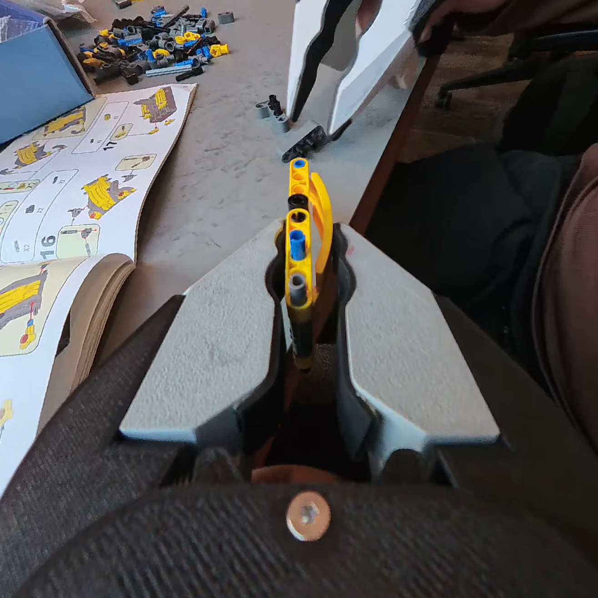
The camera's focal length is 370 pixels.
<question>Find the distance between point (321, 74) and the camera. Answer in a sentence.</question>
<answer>Its depth is about 26.6 cm.</answer>
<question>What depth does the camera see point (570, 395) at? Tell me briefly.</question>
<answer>About 21.3 cm.</answer>
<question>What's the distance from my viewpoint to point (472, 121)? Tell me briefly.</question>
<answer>124.4 cm, roughly.</answer>
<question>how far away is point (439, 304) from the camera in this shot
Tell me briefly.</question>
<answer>9.2 cm.</answer>
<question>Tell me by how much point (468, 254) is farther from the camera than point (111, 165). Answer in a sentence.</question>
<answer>That's about 4.5 cm.</answer>
